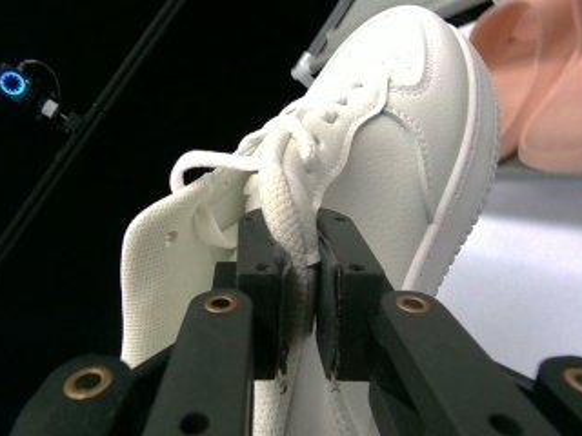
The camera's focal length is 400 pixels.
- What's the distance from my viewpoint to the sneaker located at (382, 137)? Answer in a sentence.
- The depth is 139 millimetres.
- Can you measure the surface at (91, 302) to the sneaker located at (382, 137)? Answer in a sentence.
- I get 1190 millimetres.
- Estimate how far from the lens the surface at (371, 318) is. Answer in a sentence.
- The surface at (371, 318) sits about 77 millimetres away.
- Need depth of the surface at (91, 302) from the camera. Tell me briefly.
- Approximately 1117 millimetres.
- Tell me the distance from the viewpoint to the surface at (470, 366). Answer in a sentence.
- The depth is 58 millimetres.
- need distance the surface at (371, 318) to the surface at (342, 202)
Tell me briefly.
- 62 millimetres
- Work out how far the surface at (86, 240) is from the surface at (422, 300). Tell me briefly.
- Around 1180 millimetres, point to point.
